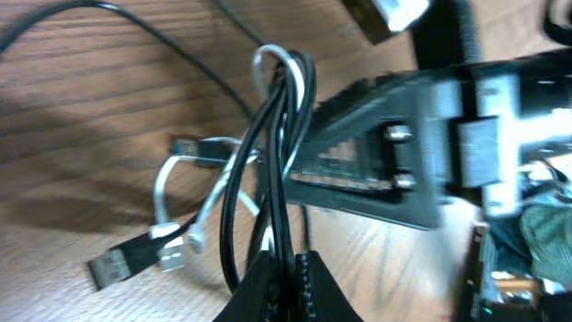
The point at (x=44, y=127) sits 14.7 centimetres from the camera.
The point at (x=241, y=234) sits 21.1 centimetres from the camera.
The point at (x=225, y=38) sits 24.5 centimetres from the camera.
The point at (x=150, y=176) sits 17.7 centimetres from the camera.
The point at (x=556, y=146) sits 13.8 centimetres from the camera.
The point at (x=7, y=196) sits 13.2 centimetres from the camera.
